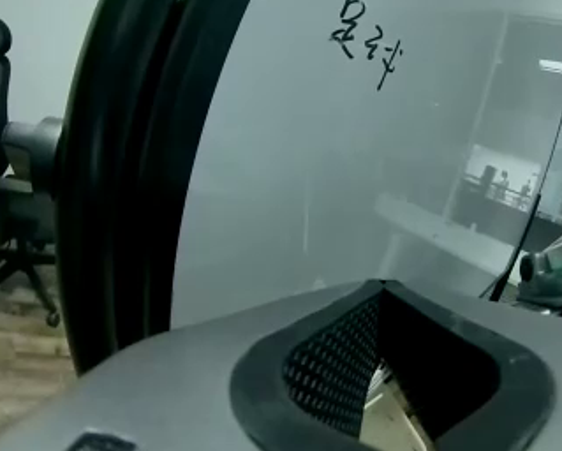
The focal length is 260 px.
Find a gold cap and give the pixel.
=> This image doesn't seem to have a gold cap in it.
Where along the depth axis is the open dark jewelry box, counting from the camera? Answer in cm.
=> I can't find the open dark jewelry box in this picture.
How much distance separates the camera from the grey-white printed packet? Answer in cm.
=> I'd need a view that shows the grey-white printed packet, and this one doesn't.
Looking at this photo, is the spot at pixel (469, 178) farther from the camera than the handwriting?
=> Yep
